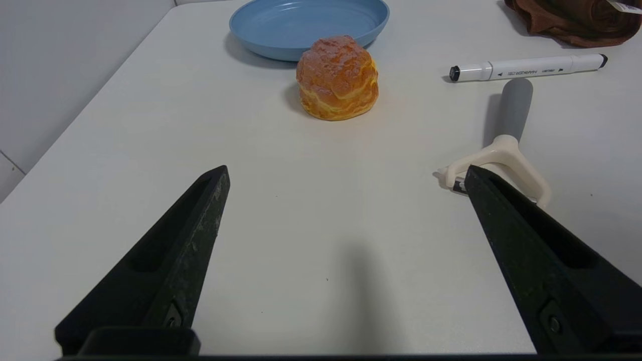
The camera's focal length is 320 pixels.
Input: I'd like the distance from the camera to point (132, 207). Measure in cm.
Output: 23.4
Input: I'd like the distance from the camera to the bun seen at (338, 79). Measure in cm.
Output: 26.0
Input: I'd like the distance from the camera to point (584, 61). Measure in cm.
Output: 31.2
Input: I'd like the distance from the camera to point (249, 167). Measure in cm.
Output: 25.6
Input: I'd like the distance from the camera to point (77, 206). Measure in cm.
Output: 23.9
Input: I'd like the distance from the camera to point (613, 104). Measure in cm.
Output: 28.2
